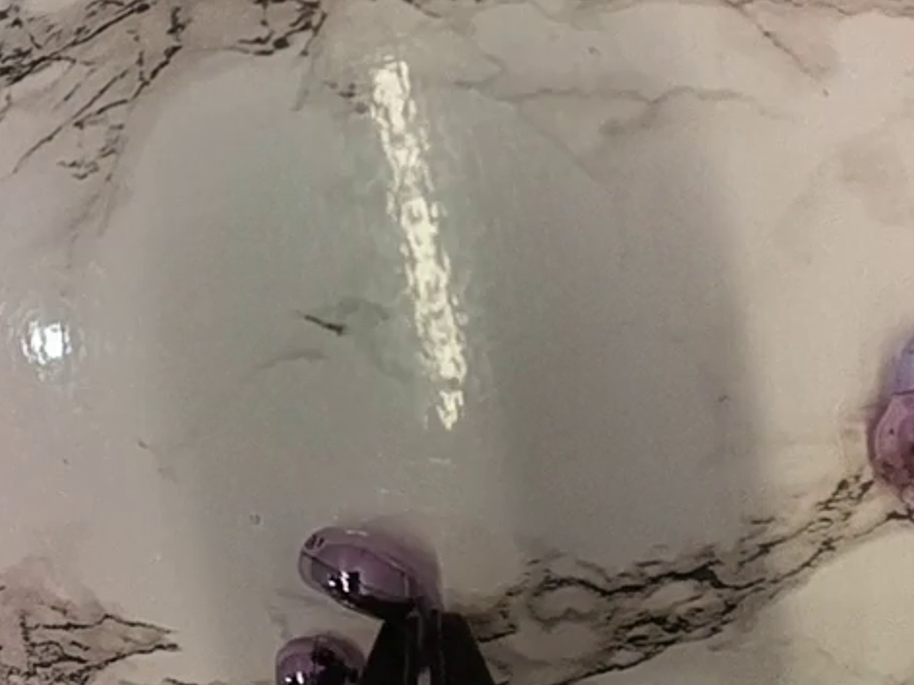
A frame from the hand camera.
Q: Tell me the gap between the fingertips and the glossy dark purple earbud at pixel 368,571. (Unit: cm) Just the number.
A: 1.4
